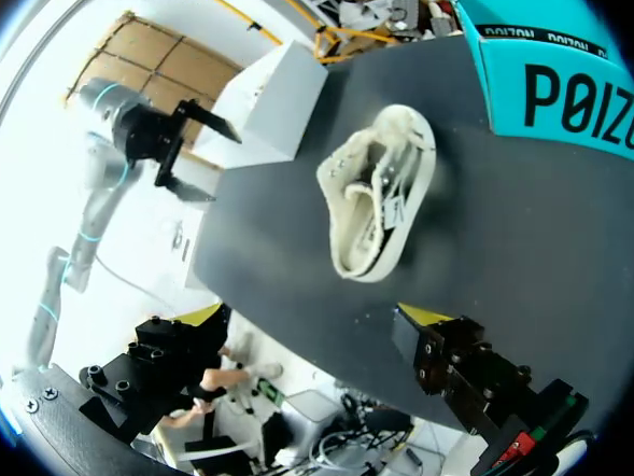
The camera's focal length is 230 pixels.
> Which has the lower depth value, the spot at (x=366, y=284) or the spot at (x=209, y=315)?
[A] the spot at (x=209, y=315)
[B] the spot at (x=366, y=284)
[A] the spot at (x=209, y=315)
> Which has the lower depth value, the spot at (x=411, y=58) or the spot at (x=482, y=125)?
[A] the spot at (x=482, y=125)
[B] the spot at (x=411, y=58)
[A] the spot at (x=482, y=125)
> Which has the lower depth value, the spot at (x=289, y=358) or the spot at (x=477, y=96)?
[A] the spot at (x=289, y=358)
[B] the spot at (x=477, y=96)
[B] the spot at (x=477, y=96)
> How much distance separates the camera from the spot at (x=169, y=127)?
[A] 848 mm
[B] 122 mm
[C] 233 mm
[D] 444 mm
[C] 233 mm
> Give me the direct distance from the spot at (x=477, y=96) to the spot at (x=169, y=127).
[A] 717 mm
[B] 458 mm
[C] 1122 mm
[B] 458 mm
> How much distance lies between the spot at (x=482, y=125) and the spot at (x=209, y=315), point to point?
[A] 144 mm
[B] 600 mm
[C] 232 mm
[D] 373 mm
[D] 373 mm
